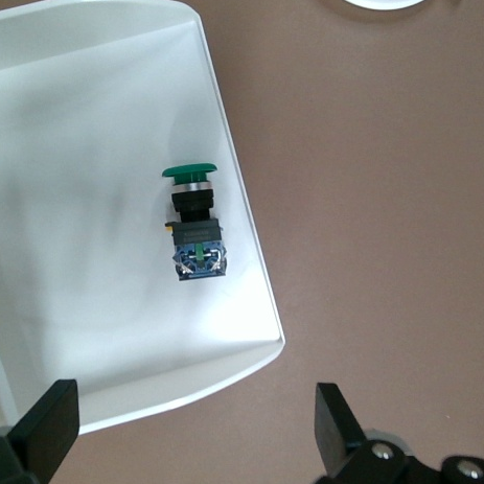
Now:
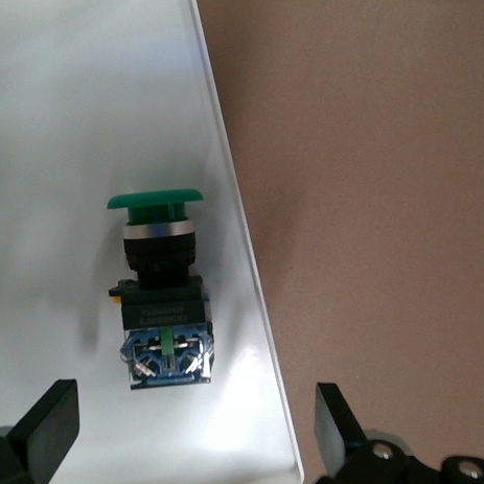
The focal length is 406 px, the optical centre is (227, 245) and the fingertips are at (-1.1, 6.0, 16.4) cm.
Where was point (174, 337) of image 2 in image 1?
[203, 249]
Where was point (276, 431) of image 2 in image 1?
[266, 315]
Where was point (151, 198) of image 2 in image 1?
[186, 168]
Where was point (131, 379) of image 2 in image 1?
[179, 276]
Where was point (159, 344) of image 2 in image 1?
[194, 254]
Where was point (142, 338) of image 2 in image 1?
[185, 250]
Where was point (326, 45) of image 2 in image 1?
[297, 66]
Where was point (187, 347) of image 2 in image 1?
[211, 256]
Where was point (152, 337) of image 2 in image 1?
[190, 249]
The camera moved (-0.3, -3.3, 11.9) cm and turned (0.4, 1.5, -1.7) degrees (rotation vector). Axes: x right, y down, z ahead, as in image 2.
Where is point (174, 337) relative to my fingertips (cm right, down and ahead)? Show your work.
In image 1: (203, 249)
Lens distortion: small
Without the rotation = (203, 249) rotated by (-0.4, -1.5, 1.7) degrees = (192, 251)
Disparity in y = 251 - 337 = -86 px
Pixels from centre = 251 - 245 = 6 px
Depth = (focal length * move down - pixels from centre * move ahead) / disparity = (406 * (-3.3) - 6 * 11.9) / (-86) = (-1339.8 - 71.4) / (-86) = -1411.2 / (-86) = 16.4 cm
Right of the camera = (x - centre x) * depth / focal length = (174 - 227) * 16.4 / 406 = -2.1 cm
Down from the camera = (y - centre y) * depth / focal length = (337 - 245) * 16.4 / 406 = 3.7 cm
Offset = (right, down, depth) - fingertips = (-2.1, 3.7, 16.4) - (-1.1, 6.0, 16.4) = (-1.0, -2.3, 0.0) cm
Would the fingertips close on that exact spot? no
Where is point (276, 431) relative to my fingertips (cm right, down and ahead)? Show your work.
In image 1: (266, 315)
Lens distortion: small
Without the rotation = (266, 315) rotated by (-0.4, -1.5, 1.7) degrees = (253, 319)
Disparity in y = 319 - 431 = -112 px
Pixels from centre = 319 - 245 = 74 px
Depth = (focal length * move down - pixels from centre * move ahead) / disparity = (406 * (-3.3) - 74 * 11.9) / (-112) = (-1339.8 - 880.6) / (-112) = -2220.4 / (-112) = 19.8 cm
Right of the camera = (x - centre x) * depth / focal length = (276 - 227) * 19.8 / 406 = 2.4 cm
Down from the camera = (y - centre y) * depth / focal length = (431 - 245) * 19.8 / 406 = 9.1 cm
Offset = (right, down, depth) - fingertips = (2.4, 9.1, 19.8) - (-1.1, 6.0, 16.4) = (3.5, 3.1, 3.4) cm
Would the fingertips close on that exact spot? no
